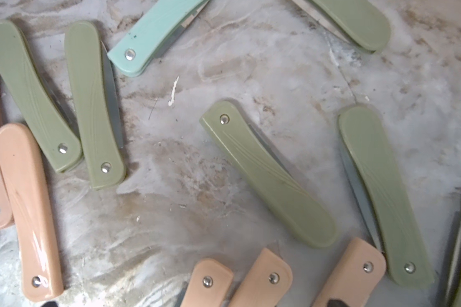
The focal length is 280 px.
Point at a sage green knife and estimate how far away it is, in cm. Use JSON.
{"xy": [59, 144], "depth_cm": 17.0}
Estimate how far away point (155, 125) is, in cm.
17.7
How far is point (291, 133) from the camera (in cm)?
17.2
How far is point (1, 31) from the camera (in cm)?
17.7
